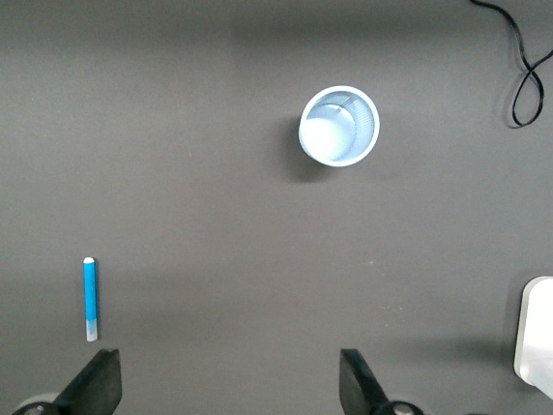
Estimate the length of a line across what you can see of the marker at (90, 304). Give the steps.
Actual size ≈ 13.4 cm
Edges: (89, 257), (92, 340)
Apparent size = √((92 - 89)² + (340 - 257)²) = 83 px
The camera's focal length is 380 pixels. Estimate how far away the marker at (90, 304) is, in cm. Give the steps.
Distance from the camera = focal length × actual size / apparent size = 380 × 13.4 / 83 = 61.3 cm
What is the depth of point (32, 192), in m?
0.555
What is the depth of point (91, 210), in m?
0.556
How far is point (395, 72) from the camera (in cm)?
50.7
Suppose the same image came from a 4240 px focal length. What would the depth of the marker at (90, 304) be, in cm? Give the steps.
Distance from the camera = focal length × actual size / apparent size = 4240 × 13.4 / 83 = 684.5 cm
